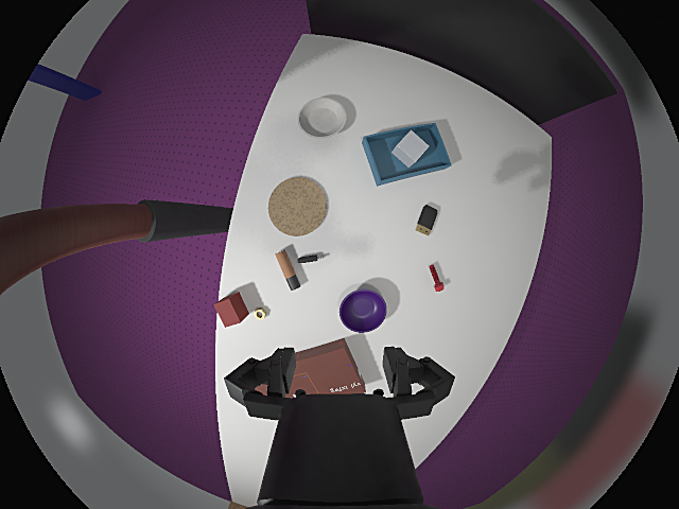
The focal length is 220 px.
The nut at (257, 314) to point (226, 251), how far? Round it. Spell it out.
twelve centimetres
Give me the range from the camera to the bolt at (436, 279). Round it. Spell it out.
thirty-five centimetres
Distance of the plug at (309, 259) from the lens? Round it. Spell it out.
thirty-five centimetres
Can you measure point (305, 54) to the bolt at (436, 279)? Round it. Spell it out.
forty-nine centimetres
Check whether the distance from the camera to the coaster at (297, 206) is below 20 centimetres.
nope
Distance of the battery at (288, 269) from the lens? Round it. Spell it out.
thirty-four centimetres
